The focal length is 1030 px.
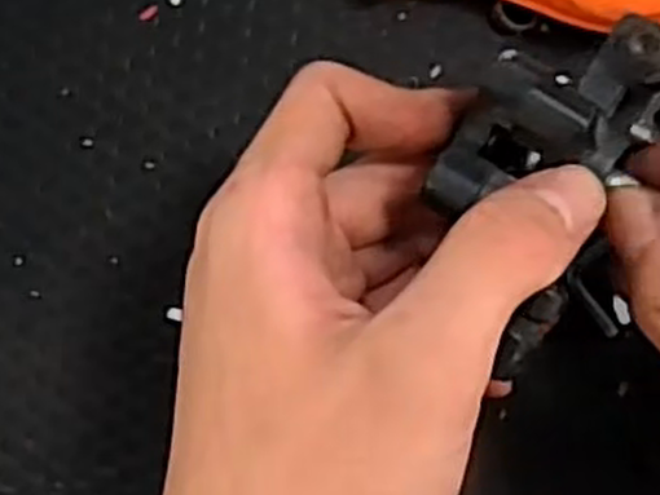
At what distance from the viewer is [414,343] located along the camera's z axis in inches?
7.31

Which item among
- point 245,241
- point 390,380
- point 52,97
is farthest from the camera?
point 52,97

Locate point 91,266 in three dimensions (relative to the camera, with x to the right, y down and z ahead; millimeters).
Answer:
(-71, 6, 300)

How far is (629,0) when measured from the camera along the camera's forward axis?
29.2 cm

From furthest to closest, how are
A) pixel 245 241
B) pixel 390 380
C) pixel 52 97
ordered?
pixel 52 97, pixel 245 241, pixel 390 380

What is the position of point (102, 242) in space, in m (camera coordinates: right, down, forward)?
(-0.067, -0.002, 0.300)

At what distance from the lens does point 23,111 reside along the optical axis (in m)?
0.299

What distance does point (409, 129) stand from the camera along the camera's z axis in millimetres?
238

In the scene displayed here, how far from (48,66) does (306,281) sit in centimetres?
13.7

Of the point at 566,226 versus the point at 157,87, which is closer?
the point at 566,226

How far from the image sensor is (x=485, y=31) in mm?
320

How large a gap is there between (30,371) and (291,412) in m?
0.134

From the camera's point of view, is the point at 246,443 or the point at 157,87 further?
the point at 157,87

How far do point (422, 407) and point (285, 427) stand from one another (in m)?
0.026

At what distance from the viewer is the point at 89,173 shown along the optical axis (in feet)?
0.984

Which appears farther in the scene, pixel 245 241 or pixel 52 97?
pixel 52 97

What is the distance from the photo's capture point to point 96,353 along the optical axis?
0.300m

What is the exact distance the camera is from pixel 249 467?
0.196 m

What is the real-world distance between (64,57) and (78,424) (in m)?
0.109

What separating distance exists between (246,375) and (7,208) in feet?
0.432

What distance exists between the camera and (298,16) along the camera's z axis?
31.0 centimetres

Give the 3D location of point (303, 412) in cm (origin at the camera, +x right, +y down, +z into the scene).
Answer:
(-0.5, 3.1, 19.1)

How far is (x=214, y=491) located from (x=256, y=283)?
0.042m
